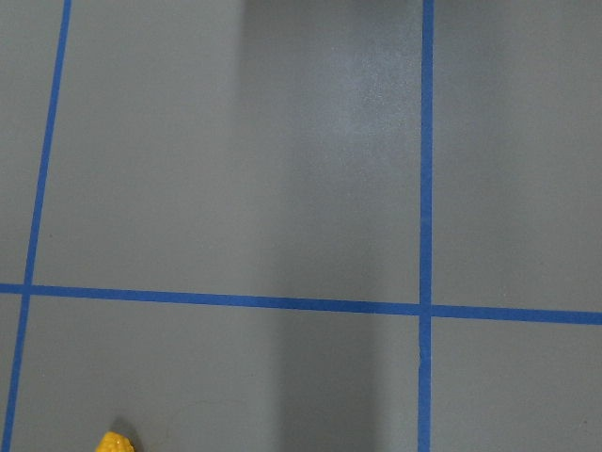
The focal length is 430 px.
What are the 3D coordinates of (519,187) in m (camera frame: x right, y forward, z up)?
(0.188, 0.373, 0.032)

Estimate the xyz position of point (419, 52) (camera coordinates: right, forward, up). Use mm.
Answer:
(111, 406, 161)

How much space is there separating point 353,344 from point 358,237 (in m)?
0.094

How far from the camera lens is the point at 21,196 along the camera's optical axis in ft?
1.541

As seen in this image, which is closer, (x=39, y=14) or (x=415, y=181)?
(x=415, y=181)

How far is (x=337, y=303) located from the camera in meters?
0.389

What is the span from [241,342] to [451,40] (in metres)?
0.340

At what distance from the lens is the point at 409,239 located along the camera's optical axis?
0.384 m

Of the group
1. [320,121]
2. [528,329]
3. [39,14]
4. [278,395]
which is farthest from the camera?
[39,14]

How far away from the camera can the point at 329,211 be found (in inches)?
15.81

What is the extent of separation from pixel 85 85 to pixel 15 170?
0.122 metres

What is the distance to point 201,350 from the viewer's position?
40.7cm

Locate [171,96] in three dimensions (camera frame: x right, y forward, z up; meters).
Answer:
(-0.135, 0.451, 0.133)

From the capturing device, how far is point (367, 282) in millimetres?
386

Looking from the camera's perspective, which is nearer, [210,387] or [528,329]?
[528,329]

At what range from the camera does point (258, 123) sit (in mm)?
428

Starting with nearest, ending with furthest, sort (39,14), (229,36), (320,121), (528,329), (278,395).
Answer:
(528,329) → (278,395) → (320,121) → (229,36) → (39,14)

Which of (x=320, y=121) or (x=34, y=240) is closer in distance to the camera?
(x=320, y=121)

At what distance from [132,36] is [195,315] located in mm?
309

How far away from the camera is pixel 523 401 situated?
349mm

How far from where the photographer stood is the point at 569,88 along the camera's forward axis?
0.376m

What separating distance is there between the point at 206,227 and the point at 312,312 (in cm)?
13.2

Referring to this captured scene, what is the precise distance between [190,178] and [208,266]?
0.298 ft
